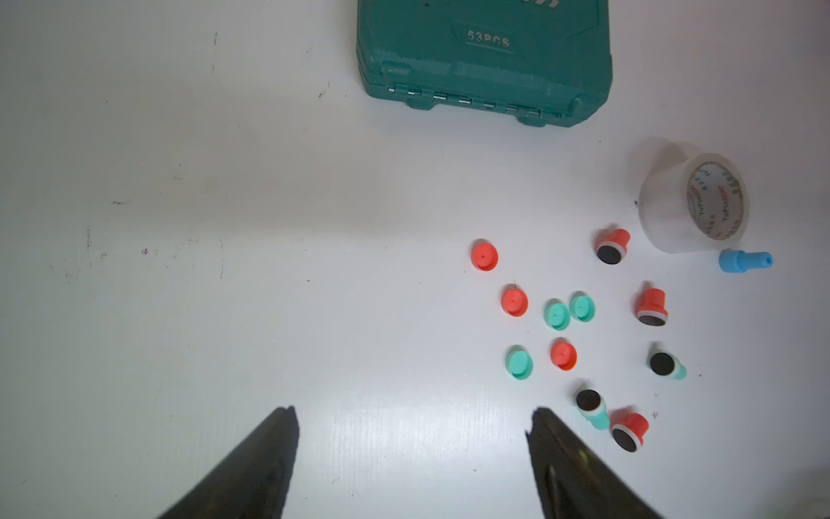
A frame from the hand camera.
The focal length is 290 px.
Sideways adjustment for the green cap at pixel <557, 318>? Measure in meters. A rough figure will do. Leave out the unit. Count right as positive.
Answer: 0.15
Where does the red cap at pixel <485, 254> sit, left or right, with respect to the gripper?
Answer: right
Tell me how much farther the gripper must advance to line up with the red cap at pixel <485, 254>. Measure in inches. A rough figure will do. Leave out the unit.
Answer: 8
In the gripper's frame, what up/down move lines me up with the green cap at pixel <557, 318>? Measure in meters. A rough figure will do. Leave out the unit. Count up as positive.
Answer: -0.10
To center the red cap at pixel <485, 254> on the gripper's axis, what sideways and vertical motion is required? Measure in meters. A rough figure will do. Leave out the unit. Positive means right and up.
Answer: 0.07, -0.04
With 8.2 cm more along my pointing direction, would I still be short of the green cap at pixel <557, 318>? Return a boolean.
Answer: true
